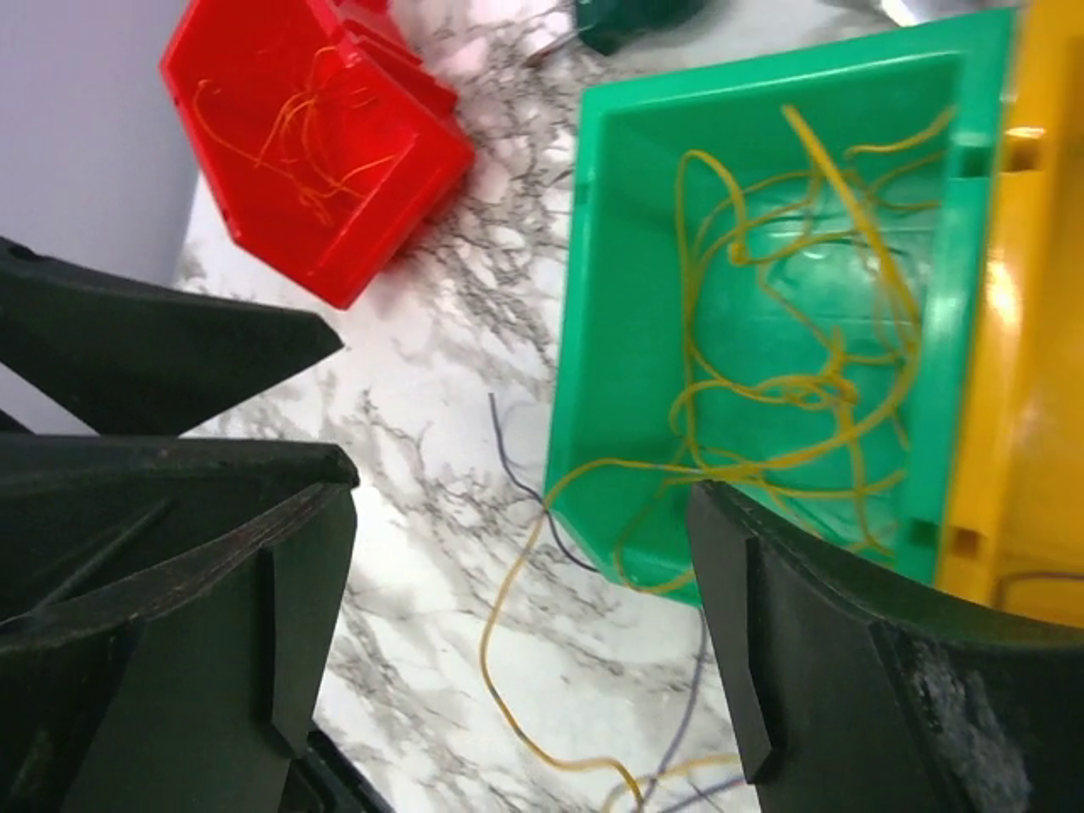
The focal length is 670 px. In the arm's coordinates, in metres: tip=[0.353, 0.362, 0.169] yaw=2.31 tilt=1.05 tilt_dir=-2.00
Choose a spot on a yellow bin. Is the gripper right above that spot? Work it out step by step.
Yellow bin: at (1040, 190)
Where the gripper would land: (737, 471)
Gap right in the picture ≈ 0.100 m
Gap up in the picture ≈ 0.066 m
Picture right, in the arm's axes = (cos(yaw), sin(yaw)) = (cos(2.31), sin(2.31)) = (-0.674, 0.739)
Picture up, in the arm's axes = (-sin(yaw), cos(yaw)) = (-0.739, -0.674)
Move = gap right × picture right + gap up × picture up = 0.100 × (-0.674, 0.739) + 0.066 × (-0.739, -0.674) = (-0.116, 0.029) m
Target = tip + move = (0.353, 0.362) + (-0.116, 0.029) = (0.237, 0.391) m
Length of the move = √((-0.116)² + 0.029²) = 0.120 m
Lined up (within 0.02 m)? 0.120 ≥ 0.02, so no
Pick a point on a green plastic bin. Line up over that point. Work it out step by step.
Green plastic bin: at (871, 88)
Where the gripper would land: (737, 471)
Gap right in the picture ≈ 0.066 m
Gap up in the picture ≈ 0.104 m
Picture right, in the arm's axes = (cos(yaw), sin(yaw)) = (cos(2.31), sin(2.31)) = (-0.674, 0.739)
Picture up, in the arm's axes = (-sin(yaw), cos(yaw)) = (-0.739, -0.674)
Move = gap right × picture right + gap up × picture up = 0.066 × (-0.674, 0.739) + 0.104 × (-0.739, -0.674) = (-0.121, -0.021) m
Target = tip + move = (0.353, 0.362) + (-0.121, -0.021) = (0.232, 0.341) m
Length of the move = √((-0.121)² + (-0.021)²) = 0.123 m
Already lined up (within 0.02 m)? 0.123 ≥ 0.02, so no
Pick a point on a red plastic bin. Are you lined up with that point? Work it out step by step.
Red plastic bin: at (351, 134)
Where the gripper would land: (737, 471)
Gap right in the picture ≈ -0.226 m
Gap up in the picture ≈ 0.201 m
Picture right, in the arm's axes = (cos(yaw), sin(yaw)) = (cos(2.31), sin(2.31)) = (-0.674, 0.739)
Picture up, in the arm's axes = (-sin(yaw), cos(yaw)) = (-0.739, -0.674)
Move = gap right × picture right + gap up × picture up = -0.226 × (-0.674, 0.739) + 0.201 × (-0.739, -0.674) = (0.004, -0.302) m
Target = tip + move = (0.353, 0.362) + (0.004, -0.302) = (0.357, 0.060) m
Length of the move = √(0.004² + (-0.302)²) = 0.302 m
Lined up (within 0.02 m)? 0.302 ≥ 0.02, so no
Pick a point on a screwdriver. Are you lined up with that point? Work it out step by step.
Screwdriver: at (607, 24)
Where the gripper would land: (737, 471)
Gap right in the picture ≈ -0.041 m
Gap up in the picture ≈ 0.190 m
Picture right, in the arm's axes = (cos(yaw), sin(yaw)) = (cos(2.31), sin(2.31)) = (-0.674, 0.739)
Picture up, in the arm's axes = (-sin(yaw), cos(yaw)) = (-0.739, -0.674)
Move = gap right × picture right + gap up × picture up = -0.041 × (-0.674, 0.739) + 0.190 × (-0.739, -0.674) = (-0.113, -0.158) m
Target = tip + move = (0.353, 0.362) + (-0.113, -0.158) = (0.240, 0.204) m
Length of the move = √((-0.113)² + (-0.158)²) = 0.194 m
Lined up (within 0.02 m)? 0.194 ≥ 0.02, so no
